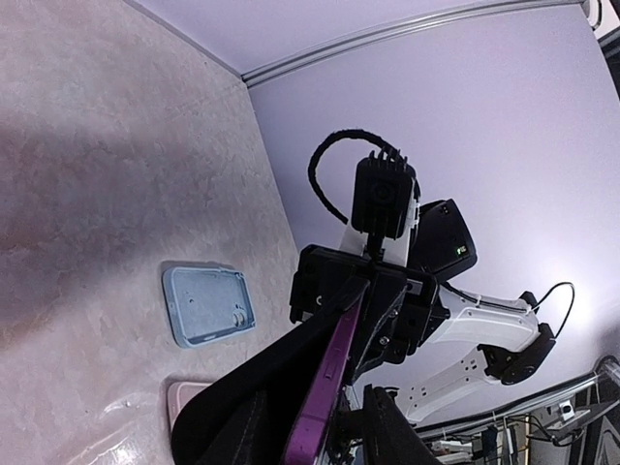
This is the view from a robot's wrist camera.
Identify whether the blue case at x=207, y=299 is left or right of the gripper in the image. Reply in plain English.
Relative to the end effector, the blue case at x=207, y=299 falls on the left.
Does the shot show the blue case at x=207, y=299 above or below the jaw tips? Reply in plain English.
In the shot, the blue case at x=207, y=299 is above the jaw tips.
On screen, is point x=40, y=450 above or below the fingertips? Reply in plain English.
In the photo, point x=40, y=450 is below the fingertips.
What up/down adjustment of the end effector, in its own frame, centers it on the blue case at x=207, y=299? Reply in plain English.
The TCP, moving up or down in the gripper's own frame to center on the blue case at x=207, y=299, needs to go 0.128 metres down.
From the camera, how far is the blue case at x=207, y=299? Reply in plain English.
The distance from the camera to the blue case at x=207, y=299 is 0.346 metres.
